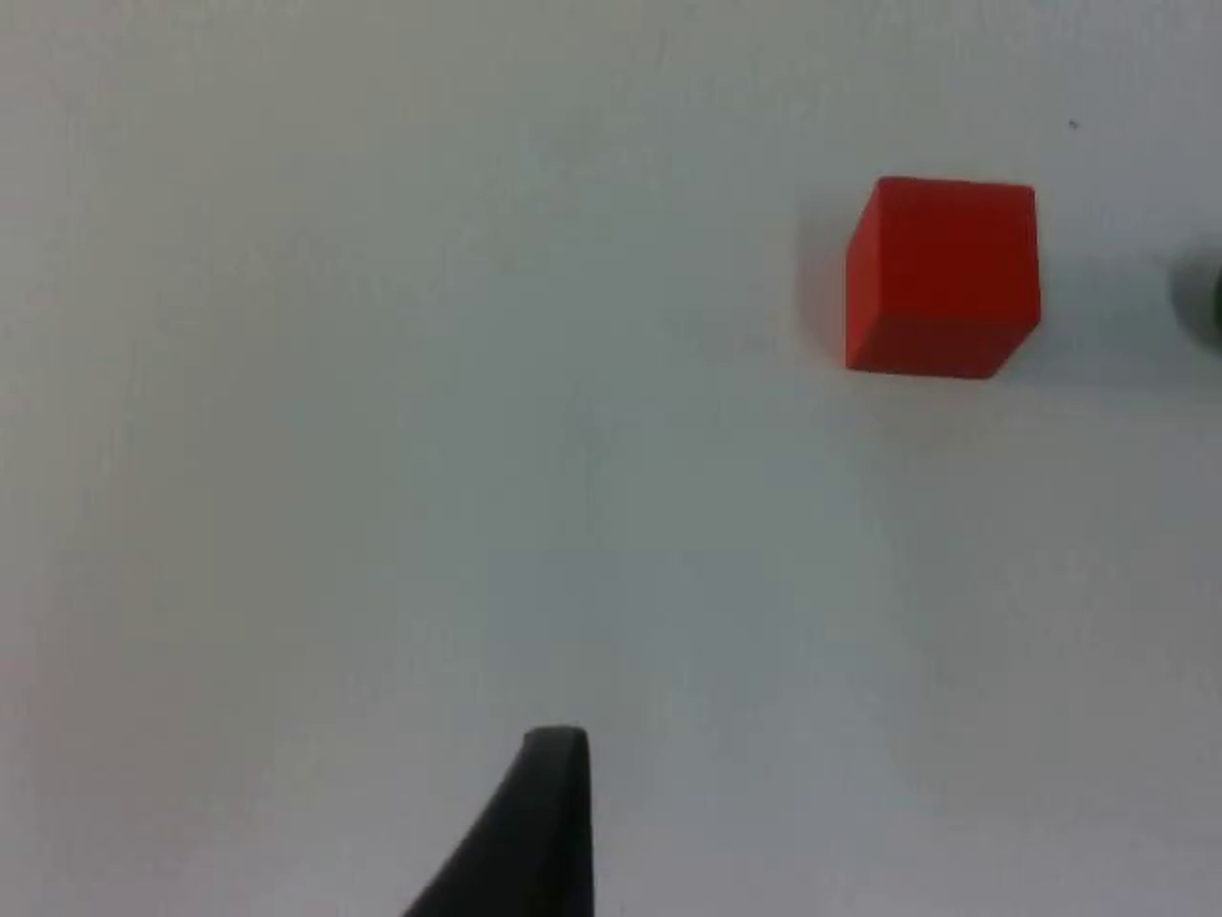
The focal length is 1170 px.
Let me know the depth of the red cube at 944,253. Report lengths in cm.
Estimated at 35.4 cm.
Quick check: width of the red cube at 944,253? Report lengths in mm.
I'd estimate 64 mm.
